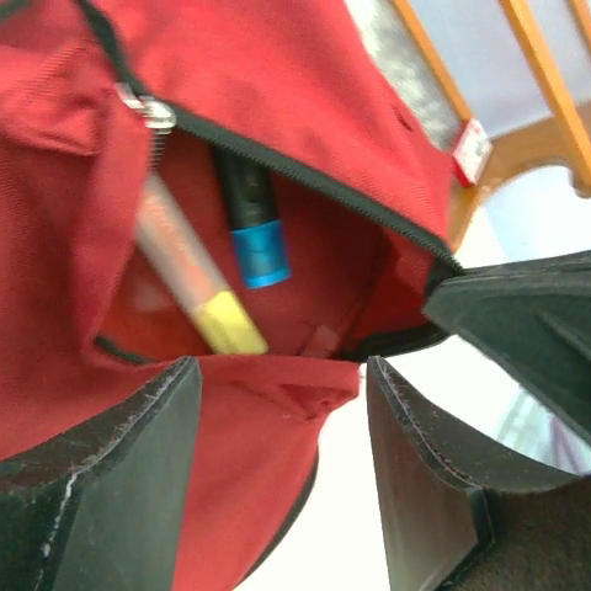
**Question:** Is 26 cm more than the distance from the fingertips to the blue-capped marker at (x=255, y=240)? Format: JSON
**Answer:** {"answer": true}

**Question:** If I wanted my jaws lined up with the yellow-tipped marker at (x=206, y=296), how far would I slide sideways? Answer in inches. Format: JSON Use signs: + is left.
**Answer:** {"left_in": 1.6}

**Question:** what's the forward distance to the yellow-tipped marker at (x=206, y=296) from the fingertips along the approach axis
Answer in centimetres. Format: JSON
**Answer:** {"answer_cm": 8.1}

